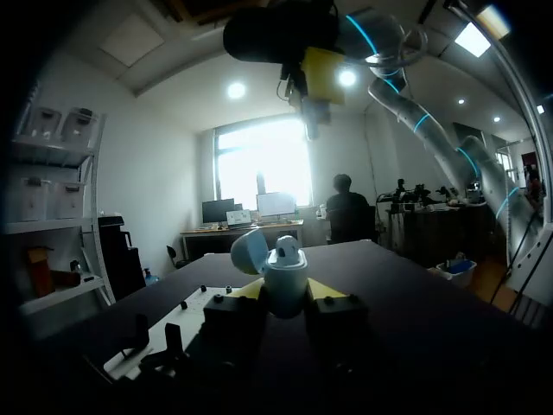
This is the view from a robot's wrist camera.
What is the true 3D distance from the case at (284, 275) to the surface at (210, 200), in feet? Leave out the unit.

10.4

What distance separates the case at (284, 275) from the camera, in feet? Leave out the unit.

0.3

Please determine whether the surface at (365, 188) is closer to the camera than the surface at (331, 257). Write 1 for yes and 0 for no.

0

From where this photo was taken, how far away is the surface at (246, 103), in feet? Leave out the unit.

7.5

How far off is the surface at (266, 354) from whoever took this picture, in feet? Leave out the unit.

0.5

